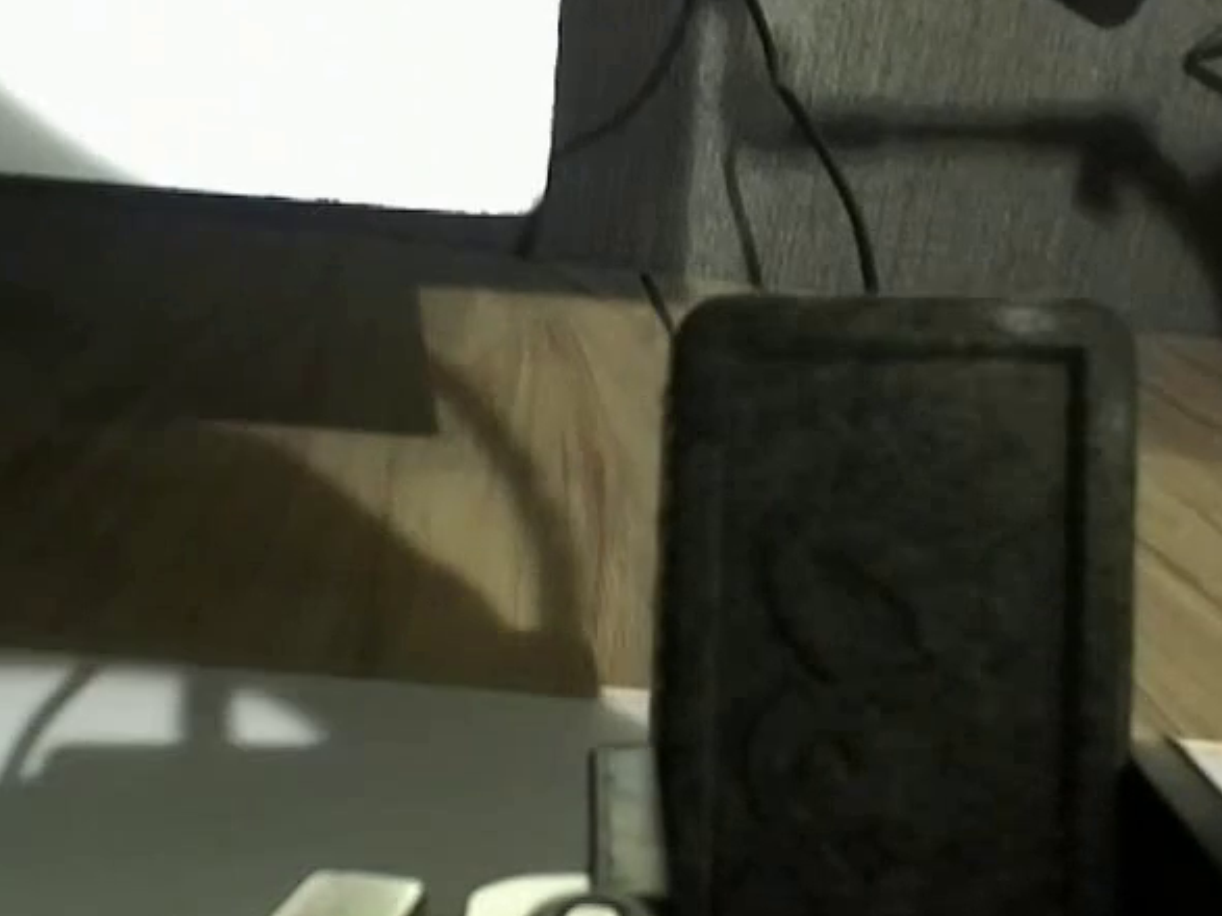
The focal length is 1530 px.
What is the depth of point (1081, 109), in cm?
128.3
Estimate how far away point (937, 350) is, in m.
0.16
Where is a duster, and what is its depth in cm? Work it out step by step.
Location: (892, 621)
Opposite edges: (650, 725), (1131, 732)
Apparent size = √((1131 − 650)² + (732 − 725)²) = 481 px
Actual size ≈ 5.0 cm
Distance from the camera = focal length × actual size / apparent size = 1530 × 5.0 / 481 = 15.9 cm
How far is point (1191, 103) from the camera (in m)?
1.28
